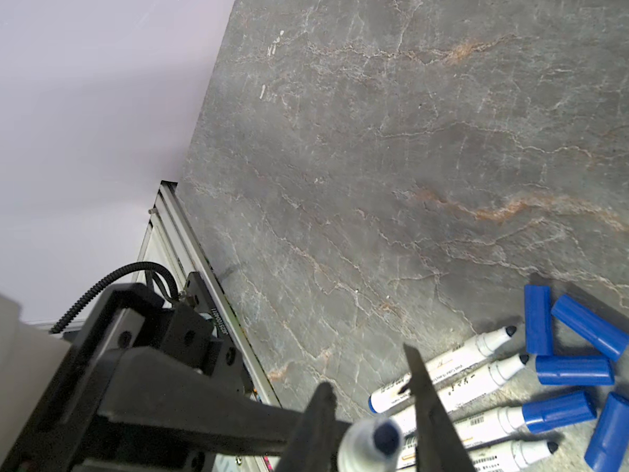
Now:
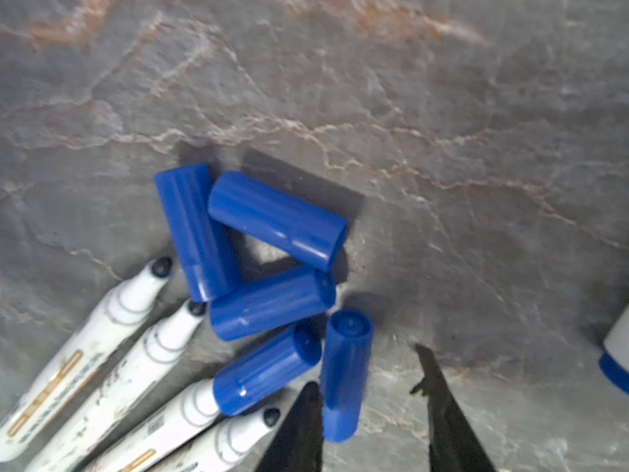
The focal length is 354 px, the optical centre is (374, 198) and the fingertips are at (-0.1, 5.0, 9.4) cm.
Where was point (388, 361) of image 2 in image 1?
out of view
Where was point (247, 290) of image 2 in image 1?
[559, 357]
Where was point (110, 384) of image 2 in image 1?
[460, 385]
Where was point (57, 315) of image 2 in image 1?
[430, 340]
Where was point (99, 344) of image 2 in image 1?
[463, 360]
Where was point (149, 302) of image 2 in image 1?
[497, 347]
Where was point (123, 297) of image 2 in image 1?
[486, 339]
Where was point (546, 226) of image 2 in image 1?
out of view
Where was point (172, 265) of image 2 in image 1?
[516, 331]
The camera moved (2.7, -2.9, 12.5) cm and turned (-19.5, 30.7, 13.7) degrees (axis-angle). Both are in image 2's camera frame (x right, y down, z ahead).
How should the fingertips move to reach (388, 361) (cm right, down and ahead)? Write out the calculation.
Match in image 1: out of view, so can't triangulate
Depth by eye ~ 10.8 cm
Right of the camera ~ 0.4 cm
Down from the camera ~ 4.6 cm
Offset = (right, down, depth) - fingertips = (0.4, 4.6, 10.8) - (-0.1, 5.0, 9.4) = (0.5, -0.4, 1.4) cm
Is that point where the fingertips would close? maybe
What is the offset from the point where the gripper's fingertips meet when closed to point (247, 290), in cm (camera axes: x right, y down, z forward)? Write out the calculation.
Match in image 1: (559, 357)
Lens distortion: small
Without the rotation = (559, 357) rotated by (19.5, -30.7, -13.7) degrees = (363, 197)
Parallax in x = 363 - 247 = 116 px
Pixels from centre = 363 - 374 = -11 px
Depth = (focal length * move right - pixels from centre * move ahead) / parallax = (354 * 2.7 - (-11) * 12.5) / 116 = (955.8 - (-137.5)) / 116 = 1093.3 / 116 = 9.4 cm
Right of the camera = (x - centre x) * depth / focal length = (247 - 374) * 9.4 / 354 = -3.4 cm
Down from the camera = (y - centre y) * depth / focal length = (290 - 198) * 9.4 / 354 = 2.4 cm
Offset = (right, down, depth) - fingertips = (-3.4, 2.4, 9.4) - (-0.1, 5.0, 9.4) = (-3.3, -2.6, 0.0) cm
Is that point where the fingertips would close? no
